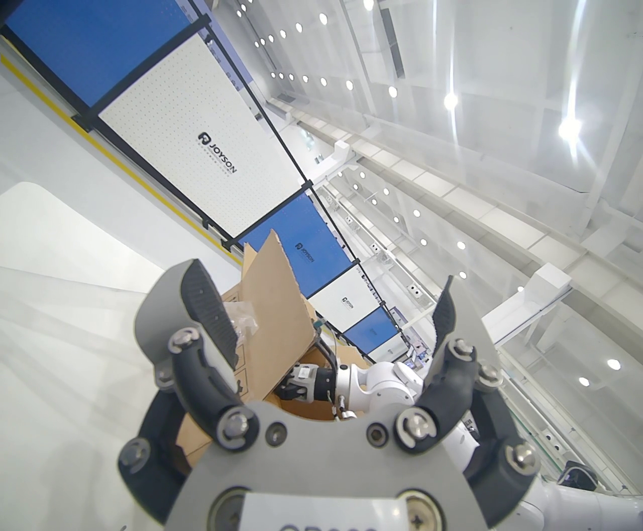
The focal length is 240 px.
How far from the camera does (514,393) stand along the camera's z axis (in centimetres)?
688.5

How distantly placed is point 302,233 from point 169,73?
1.853 metres

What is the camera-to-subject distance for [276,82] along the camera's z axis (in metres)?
8.941

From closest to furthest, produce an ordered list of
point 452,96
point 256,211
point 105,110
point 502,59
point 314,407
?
point 314,407, point 105,110, point 256,211, point 502,59, point 452,96

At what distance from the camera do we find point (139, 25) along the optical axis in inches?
55.68

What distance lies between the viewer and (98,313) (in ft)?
1.093

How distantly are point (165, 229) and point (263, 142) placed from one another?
1142mm

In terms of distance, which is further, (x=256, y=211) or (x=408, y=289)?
(x=408, y=289)

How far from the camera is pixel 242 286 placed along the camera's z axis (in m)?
0.429

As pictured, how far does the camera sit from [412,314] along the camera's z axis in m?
7.199

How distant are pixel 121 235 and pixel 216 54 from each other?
4.881 ft

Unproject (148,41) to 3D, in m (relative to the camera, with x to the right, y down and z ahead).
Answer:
(-1.218, -1.520, 1.481)

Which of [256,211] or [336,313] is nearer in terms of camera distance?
[256,211]

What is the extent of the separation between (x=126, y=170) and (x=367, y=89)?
7.233 metres

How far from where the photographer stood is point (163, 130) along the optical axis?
1.821 meters

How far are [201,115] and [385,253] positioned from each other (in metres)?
6.861

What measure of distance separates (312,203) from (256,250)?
0.863 metres

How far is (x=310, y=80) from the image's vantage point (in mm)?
8480

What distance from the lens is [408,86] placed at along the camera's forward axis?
19.356 feet

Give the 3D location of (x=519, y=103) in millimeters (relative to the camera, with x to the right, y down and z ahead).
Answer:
(3674, -3113, 4269)

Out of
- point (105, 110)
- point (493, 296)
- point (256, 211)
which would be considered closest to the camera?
point (105, 110)

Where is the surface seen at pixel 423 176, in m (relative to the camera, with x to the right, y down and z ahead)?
(2.863, -2.675, 7.102)

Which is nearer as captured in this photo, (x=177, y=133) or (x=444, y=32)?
(x=177, y=133)
